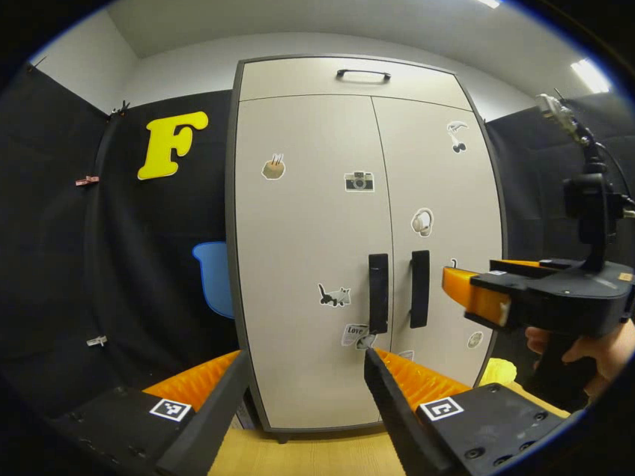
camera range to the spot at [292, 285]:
368 millimeters
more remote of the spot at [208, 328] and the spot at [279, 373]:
the spot at [208, 328]
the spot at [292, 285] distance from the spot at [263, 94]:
399 millimeters
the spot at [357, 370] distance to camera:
375 millimeters
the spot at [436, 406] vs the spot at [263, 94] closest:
the spot at [436, 406]
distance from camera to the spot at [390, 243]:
375 millimeters
